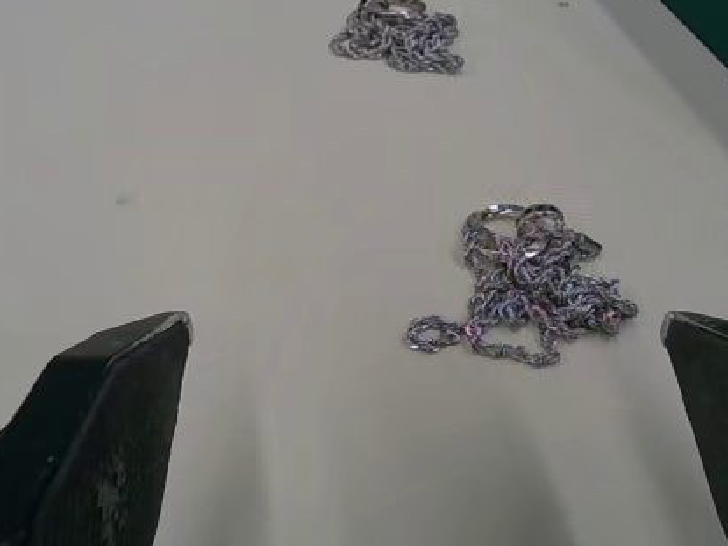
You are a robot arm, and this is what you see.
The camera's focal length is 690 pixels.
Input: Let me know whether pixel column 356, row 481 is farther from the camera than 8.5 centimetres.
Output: yes
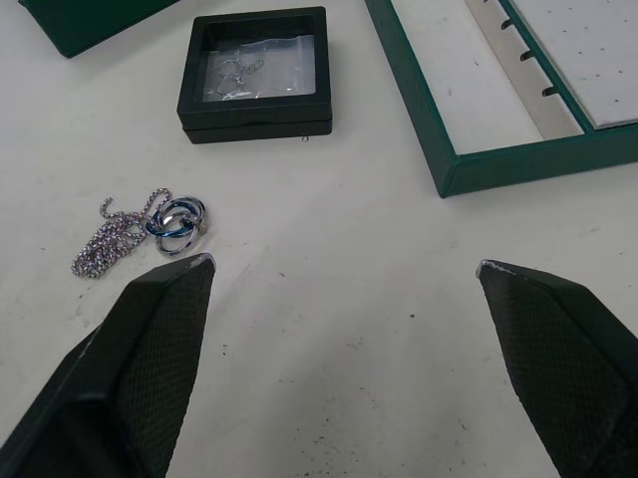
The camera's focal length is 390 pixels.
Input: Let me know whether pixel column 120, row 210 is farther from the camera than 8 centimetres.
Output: yes
